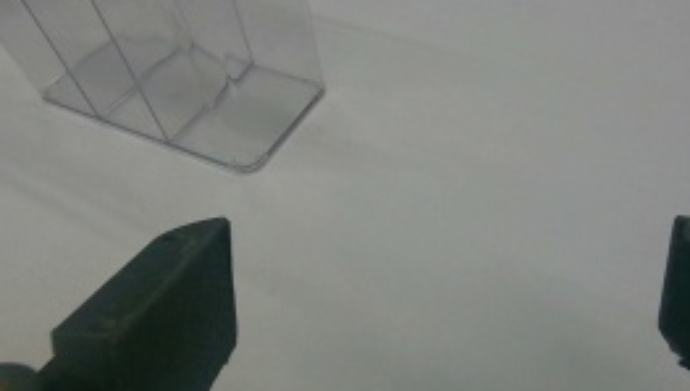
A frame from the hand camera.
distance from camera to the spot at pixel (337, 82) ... 26.6 centimetres
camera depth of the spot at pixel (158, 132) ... 23.9 centimetres
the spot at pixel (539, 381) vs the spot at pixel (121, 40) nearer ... the spot at pixel (539, 381)
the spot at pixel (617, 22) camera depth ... 26.4 centimetres
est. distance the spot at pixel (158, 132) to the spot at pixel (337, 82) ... 8.1 centimetres
